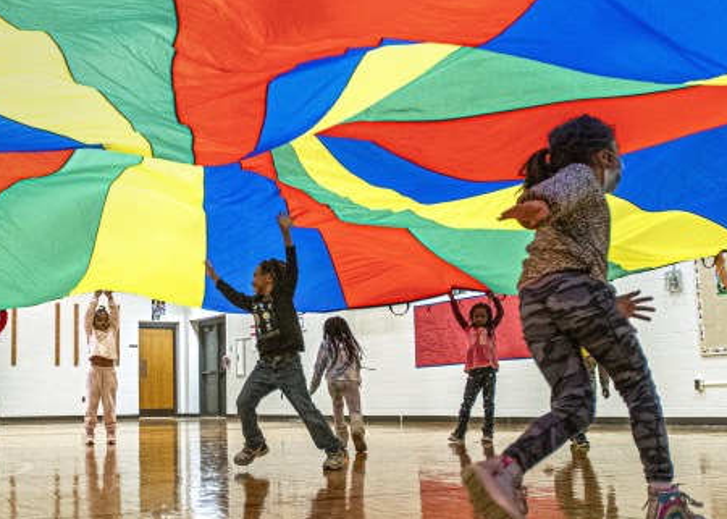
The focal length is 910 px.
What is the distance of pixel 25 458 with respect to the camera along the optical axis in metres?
6.66

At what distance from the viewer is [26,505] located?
3.71 meters

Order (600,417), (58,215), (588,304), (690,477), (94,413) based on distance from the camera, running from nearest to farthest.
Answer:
(588,304), (690,477), (58,215), (94,413), (600,417)

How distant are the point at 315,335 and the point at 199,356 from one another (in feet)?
15.6

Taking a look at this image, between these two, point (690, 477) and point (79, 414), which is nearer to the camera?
point (690, 477)

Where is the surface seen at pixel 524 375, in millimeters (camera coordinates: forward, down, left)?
(11475, 1462, -2017)

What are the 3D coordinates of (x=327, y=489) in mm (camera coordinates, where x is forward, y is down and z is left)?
(4162, 1055, 168)

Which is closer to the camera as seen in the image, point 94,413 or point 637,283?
point 94,413

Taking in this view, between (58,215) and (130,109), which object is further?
(58,215)

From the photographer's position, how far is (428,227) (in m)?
5.62

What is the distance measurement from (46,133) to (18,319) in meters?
14.5

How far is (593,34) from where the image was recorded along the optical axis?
3262mm

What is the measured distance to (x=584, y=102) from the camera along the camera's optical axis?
13.0 ft

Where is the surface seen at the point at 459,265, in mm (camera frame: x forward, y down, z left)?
(6426, 46, -677)

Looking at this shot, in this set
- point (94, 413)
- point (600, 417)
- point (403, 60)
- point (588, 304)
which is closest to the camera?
point (588, 304)

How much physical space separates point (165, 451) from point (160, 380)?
12.6 meters

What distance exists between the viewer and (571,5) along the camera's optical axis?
3038mm

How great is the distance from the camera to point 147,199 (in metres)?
5.32

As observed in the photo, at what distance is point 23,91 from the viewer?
3.26m

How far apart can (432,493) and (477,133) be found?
164cm

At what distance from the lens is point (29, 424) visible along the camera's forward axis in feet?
53.2

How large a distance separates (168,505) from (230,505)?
0.82 ft

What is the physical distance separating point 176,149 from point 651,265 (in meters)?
3.67
